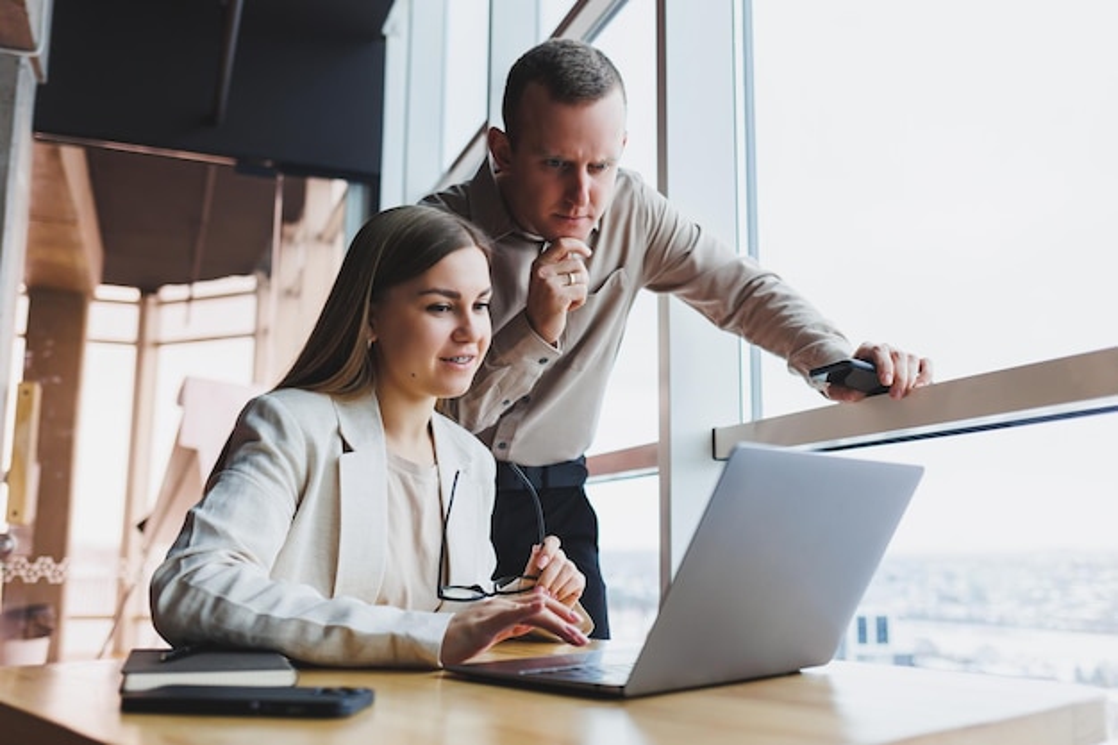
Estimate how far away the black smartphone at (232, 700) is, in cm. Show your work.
Edges: (120, 702), (372, 702)
Actual size across the view ≈ 16.4 cm
Apparent size = 372 - 120 = 252 px
Focal length ≈ 1090 px
Distance = focal length × actual size / apparent size = 1090 × 16.4 / 252 = 70.9 cm
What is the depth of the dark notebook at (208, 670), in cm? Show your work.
Edges: (121, 670), (296, 671)
Actual size across the view ≈ 13.0 cm
Apparent size = √((296 - 121)² + (671 - 670)²) = 175 px
Distance = focal length × actual size / apparent size = 1090 × 13.0 / 175 = 81.0 cm
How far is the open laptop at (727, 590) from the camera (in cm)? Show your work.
Edges: (453, 670), (921, 467)
Actual size across the view ≈ 39.9 cm
Apparent size = √((921 - 453)² + (670 - 467)²) = 510 px
Distance = focal length × actual size / apparent size = 1090 × 39.9 / 510 = 85.3 cm
